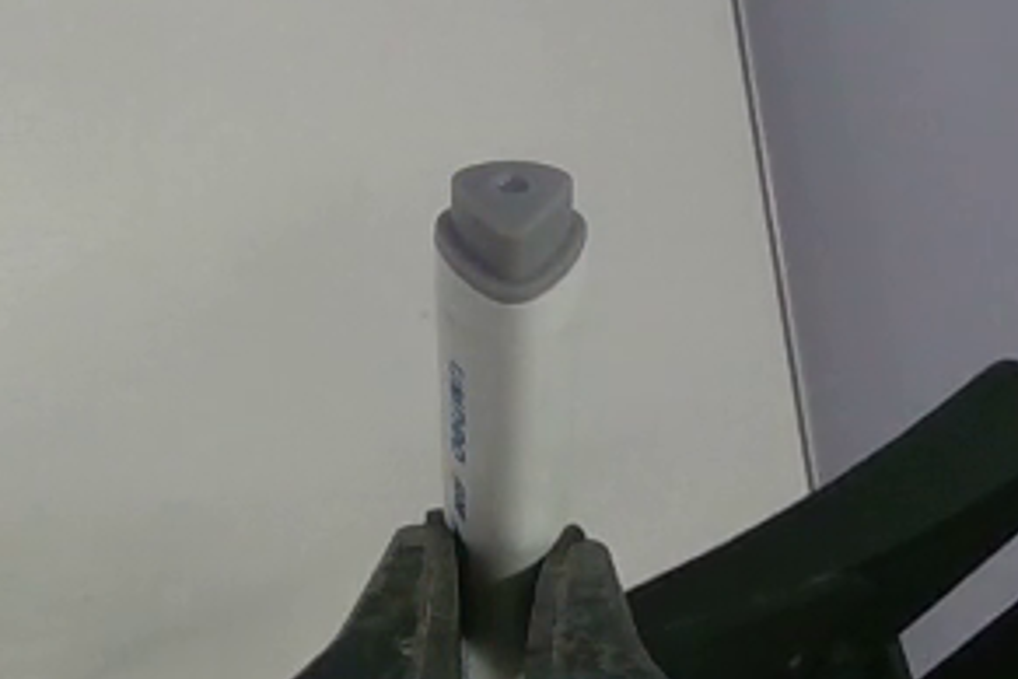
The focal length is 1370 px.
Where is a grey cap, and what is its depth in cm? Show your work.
Pixel: (509, 232)
Endpoints: (439, 232), (585, 232)
Size in the image = 585 − 439 = 146 px
Physical size ≈ 1.2 cm
Depth = focal length × physical size ÷ size in the image = 1370 × 1.2 ÷ 146 = 11.3 cm
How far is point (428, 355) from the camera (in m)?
0.474
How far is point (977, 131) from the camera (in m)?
0.711
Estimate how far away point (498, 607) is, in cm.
13.5
